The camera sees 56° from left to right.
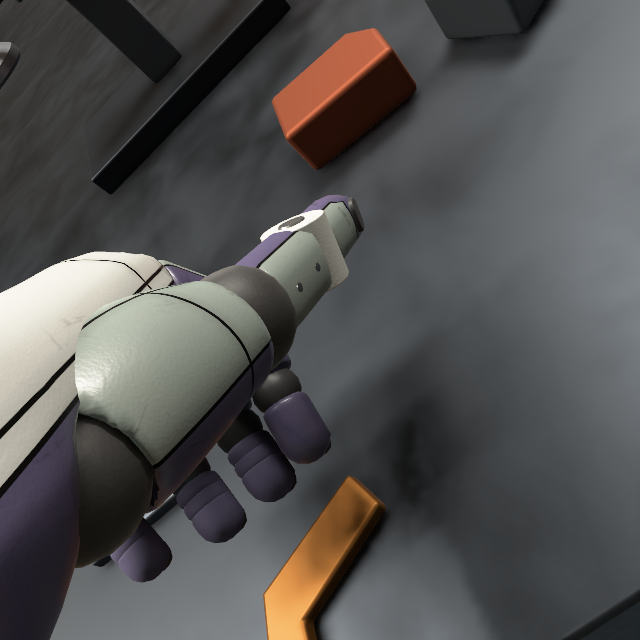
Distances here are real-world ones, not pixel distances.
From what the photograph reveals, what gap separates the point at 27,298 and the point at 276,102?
0.729 feet

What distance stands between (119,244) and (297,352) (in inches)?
7.87

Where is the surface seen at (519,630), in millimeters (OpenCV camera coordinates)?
(48, 75, 144)

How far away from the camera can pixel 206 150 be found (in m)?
0.372

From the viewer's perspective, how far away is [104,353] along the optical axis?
3.35 inches

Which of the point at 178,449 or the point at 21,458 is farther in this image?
the point at 178,449

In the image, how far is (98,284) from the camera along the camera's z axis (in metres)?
0.103

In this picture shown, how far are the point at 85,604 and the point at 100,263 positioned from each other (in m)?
0.188

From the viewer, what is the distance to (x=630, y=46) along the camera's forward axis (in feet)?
0.680

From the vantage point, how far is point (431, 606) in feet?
0.522

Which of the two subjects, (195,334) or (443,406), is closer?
(195,334)

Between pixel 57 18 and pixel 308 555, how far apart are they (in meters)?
0.955

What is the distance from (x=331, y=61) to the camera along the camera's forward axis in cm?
27.5

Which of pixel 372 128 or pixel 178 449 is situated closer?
pixel 178 449

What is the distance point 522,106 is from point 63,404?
20.6cm

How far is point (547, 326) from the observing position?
17.7cm

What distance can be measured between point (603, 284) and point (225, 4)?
0.359 metres

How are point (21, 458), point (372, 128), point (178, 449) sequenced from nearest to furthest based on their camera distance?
point (21, 458)
point (178, 449)
point (372, 128)

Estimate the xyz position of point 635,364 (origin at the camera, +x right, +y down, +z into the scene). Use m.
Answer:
(0.083, 0.012, 0.156)

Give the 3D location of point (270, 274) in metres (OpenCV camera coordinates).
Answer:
(-0.010, -0.009, 0.119)

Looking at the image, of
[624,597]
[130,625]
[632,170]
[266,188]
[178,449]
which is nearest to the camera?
[178,449]

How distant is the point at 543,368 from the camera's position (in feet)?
0.562

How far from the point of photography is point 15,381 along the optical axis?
71mm
